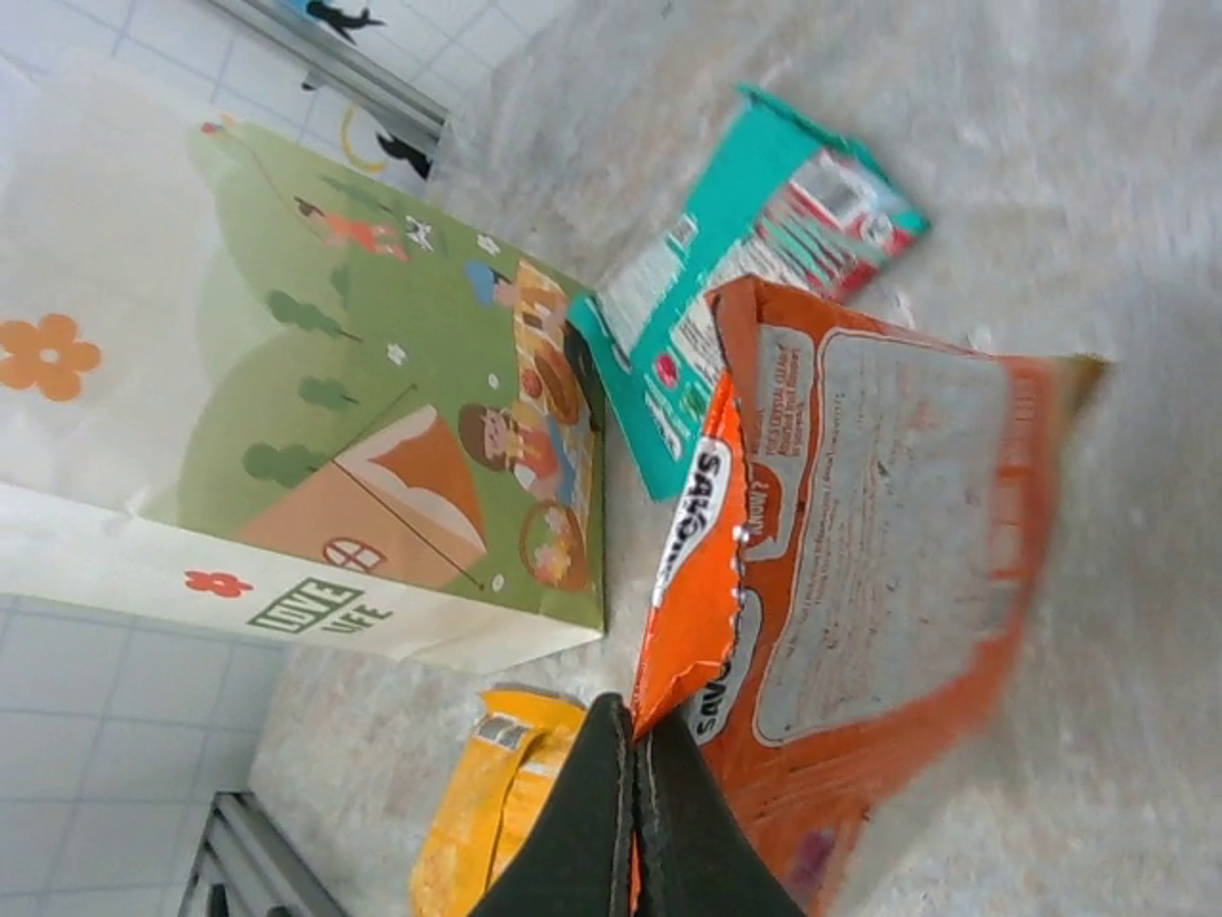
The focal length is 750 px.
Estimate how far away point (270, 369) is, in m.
0.261
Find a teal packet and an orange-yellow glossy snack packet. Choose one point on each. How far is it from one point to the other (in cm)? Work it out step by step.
Teal packet: at (791, 205), depth ≈ 30.6 cm
Orange-yellow glossy snack packet: at (516, 753), depth ≈ 34.9 cm
Difference in the image plane ≈ 27.0 cm
Depth difference = 34.9 − 30.6 = 4.3 cm
Total distance = √(difference in the image plane² + depth difference²) = √(27.0² + 4.3²) = 27.3 cm
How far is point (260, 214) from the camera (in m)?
0.286
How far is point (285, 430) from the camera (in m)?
0.261
